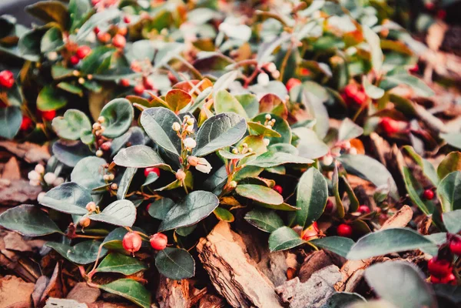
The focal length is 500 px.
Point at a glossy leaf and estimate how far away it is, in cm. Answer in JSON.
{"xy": [190, 210], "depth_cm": 21.5}
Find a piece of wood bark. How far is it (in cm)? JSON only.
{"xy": [360, 266], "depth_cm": 22.4}
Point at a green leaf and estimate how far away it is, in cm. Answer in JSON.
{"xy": [388, 243], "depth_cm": 18.8}
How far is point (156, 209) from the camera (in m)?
0.229
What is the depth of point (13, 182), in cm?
26.9
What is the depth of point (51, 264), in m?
0.249
